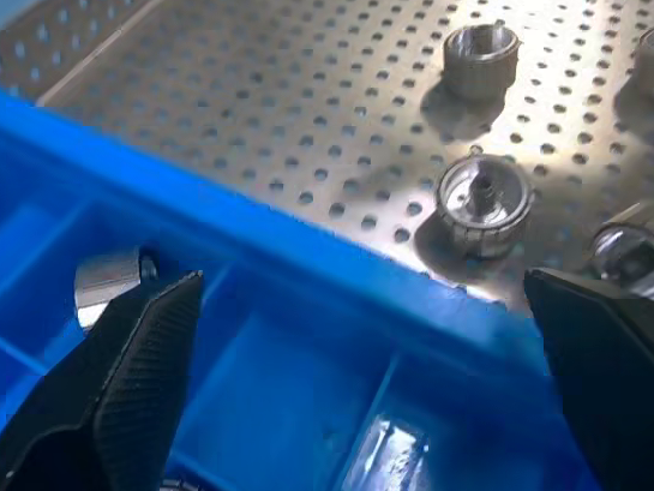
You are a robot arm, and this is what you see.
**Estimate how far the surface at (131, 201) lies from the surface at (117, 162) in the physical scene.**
1.3 cm

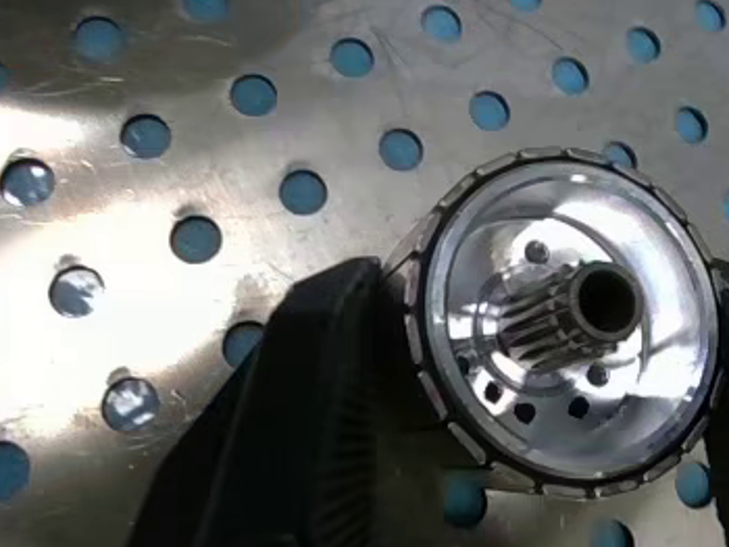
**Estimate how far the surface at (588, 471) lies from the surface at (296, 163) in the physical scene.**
6.2 cm

